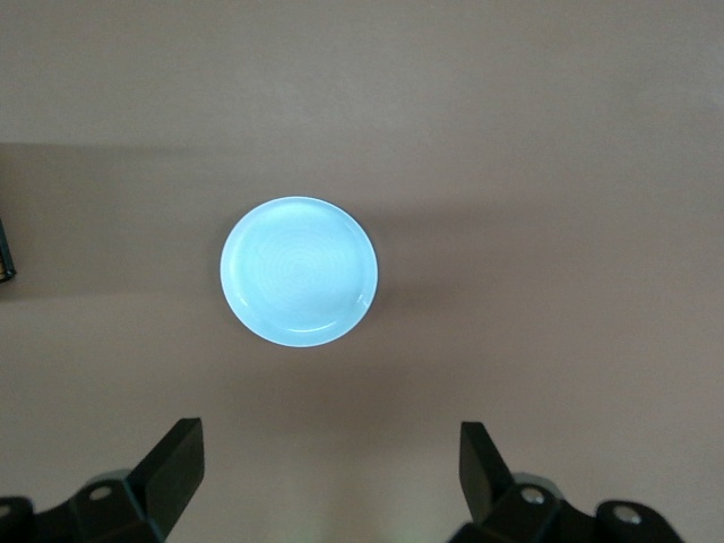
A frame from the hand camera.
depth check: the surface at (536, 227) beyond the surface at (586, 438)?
no
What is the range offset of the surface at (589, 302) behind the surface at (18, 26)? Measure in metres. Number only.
0.112
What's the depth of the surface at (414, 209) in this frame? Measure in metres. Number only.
0.526
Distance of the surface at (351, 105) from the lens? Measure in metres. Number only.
0.492
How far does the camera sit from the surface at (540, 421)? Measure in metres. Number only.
0.610
